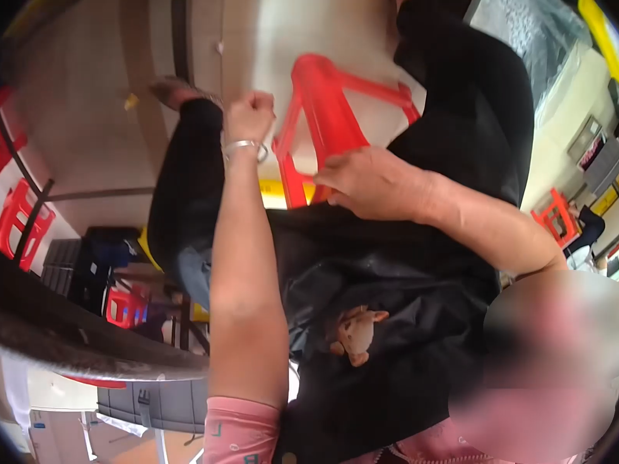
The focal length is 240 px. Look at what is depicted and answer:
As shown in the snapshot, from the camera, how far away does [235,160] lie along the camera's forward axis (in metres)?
0.283

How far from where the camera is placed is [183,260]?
27.2cm

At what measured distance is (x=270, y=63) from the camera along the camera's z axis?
570 mm

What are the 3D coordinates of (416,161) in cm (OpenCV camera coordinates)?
(11.5, -7.6, 23.0)

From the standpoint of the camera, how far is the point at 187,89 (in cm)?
41.5

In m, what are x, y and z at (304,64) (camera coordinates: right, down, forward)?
(-0.014, -0.447, 0.520)

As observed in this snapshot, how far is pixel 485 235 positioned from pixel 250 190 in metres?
0.266

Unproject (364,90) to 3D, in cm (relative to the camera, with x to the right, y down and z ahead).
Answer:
(14.2, -36.3, 52.3)

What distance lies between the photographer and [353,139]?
405 mm

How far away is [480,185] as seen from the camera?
0.627 ft

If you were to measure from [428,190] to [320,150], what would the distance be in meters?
0.278

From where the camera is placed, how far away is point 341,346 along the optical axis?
0.757ft

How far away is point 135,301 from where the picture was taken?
188.9 cm

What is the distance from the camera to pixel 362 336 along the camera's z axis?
0.686ft

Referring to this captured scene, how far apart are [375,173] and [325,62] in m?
0.475
